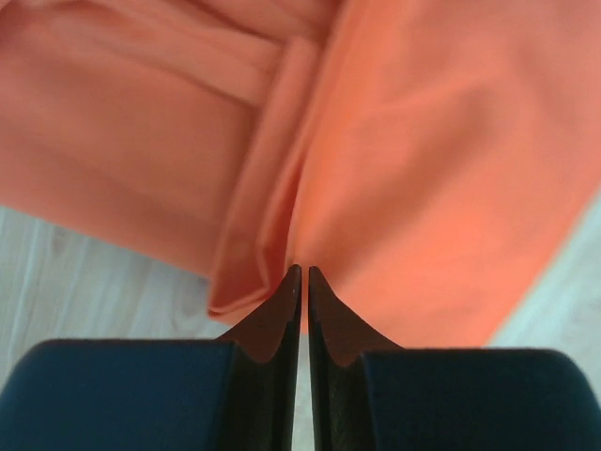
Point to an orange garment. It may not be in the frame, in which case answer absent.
(423, 169)
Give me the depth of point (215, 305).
Around 0.161 metres.
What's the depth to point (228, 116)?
It's about 0.152 metres away.
